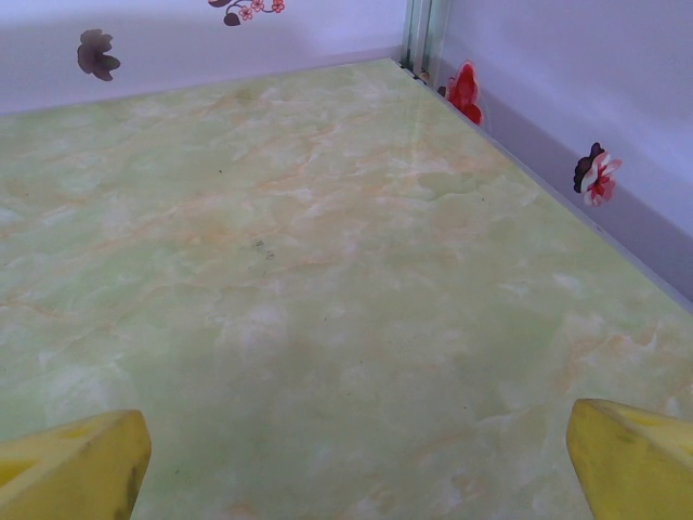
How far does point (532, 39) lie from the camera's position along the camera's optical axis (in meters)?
0.34

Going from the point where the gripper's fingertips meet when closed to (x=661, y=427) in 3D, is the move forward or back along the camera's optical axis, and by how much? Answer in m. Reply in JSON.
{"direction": "back", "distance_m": 0.019}

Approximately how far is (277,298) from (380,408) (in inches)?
2.94

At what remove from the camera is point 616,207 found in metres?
0.31

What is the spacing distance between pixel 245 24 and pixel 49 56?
0.17m

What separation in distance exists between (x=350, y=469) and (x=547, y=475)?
73 millimetres

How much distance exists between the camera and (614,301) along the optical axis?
21.2 cm

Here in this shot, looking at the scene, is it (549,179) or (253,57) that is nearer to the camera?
(549,179)

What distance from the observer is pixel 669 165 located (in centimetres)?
26.7

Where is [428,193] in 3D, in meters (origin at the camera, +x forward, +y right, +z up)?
(0.272, 0.051, 0.043)

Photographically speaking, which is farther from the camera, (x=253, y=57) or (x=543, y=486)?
(x=253, y=57)

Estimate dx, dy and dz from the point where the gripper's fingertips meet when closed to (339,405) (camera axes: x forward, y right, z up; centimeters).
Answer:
(7.9, -0.6, -2.3)

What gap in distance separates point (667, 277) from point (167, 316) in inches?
12.52

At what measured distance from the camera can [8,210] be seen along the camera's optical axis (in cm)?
25.3

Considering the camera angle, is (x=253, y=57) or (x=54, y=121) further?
(x=253, y=57)

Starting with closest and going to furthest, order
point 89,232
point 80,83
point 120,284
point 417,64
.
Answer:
point 120,284, point 89,232, point 80,83, point 417,64

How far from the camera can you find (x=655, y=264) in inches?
11.50

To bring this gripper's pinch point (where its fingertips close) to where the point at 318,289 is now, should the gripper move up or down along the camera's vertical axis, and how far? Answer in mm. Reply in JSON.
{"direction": "up", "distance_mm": 22}

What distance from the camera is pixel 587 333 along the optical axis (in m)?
0.20

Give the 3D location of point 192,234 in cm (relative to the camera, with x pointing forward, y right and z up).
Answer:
(24.1, -9.0, 1.5)

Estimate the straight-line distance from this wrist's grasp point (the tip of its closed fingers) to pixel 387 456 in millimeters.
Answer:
77

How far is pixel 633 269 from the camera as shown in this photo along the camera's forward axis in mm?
229

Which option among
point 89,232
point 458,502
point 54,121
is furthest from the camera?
point 54,121

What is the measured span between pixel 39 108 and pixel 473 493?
1.460 ft

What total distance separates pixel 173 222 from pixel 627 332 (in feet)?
0.81

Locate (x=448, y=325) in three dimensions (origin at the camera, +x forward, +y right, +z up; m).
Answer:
(0.201, 0.047, -0.031)

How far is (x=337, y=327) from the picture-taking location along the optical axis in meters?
0.20
